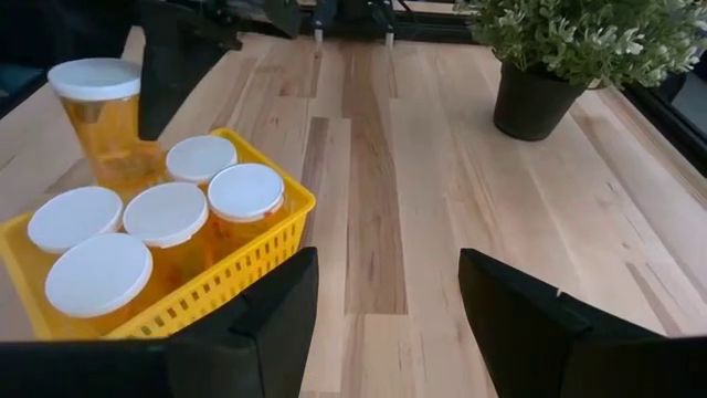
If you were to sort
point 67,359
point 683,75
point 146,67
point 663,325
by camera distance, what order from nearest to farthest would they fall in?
point 67,359 < point 146,67 < point 663,325 < point 683,75

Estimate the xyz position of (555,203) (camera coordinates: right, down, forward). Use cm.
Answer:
(17.6, 0.4, 32.4)

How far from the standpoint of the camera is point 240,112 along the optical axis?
397mm

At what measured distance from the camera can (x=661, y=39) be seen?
26.2 centimetres

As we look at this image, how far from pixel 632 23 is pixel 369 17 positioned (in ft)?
1.208

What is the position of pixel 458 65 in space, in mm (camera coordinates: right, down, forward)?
(139, -189, 507)

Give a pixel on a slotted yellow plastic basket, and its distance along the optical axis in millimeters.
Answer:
(225, 260), 199 millimeters

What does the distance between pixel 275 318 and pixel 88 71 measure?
0.682 ft

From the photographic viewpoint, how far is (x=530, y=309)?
69mm

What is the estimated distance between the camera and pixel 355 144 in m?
0.369

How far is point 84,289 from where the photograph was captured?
6.71 inches

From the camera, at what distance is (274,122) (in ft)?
1.270

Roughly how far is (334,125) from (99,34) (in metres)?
0.219

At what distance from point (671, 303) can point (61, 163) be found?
0.516 meters

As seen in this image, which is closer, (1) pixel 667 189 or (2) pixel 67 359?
(2) pixel 67 359

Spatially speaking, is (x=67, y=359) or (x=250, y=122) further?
(x=250, y=122)

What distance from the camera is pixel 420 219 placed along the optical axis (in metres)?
0.303

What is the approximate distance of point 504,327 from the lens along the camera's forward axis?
0.079 metres
